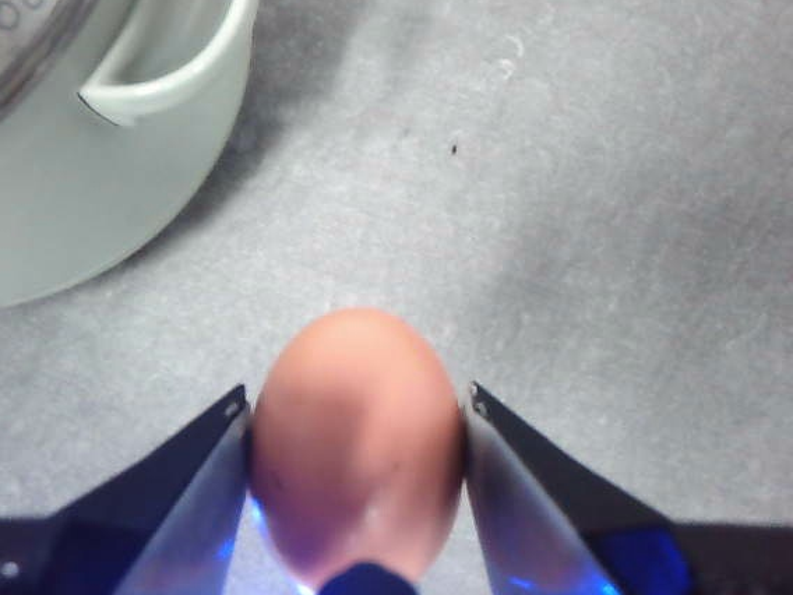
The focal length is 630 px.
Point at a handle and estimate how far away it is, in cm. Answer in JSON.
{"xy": [120, 104], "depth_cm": 18.7}
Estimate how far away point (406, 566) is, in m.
0.107
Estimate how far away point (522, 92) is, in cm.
29.7
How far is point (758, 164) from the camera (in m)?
0.280
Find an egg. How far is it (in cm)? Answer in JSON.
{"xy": [356, 450], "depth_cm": 10.6}
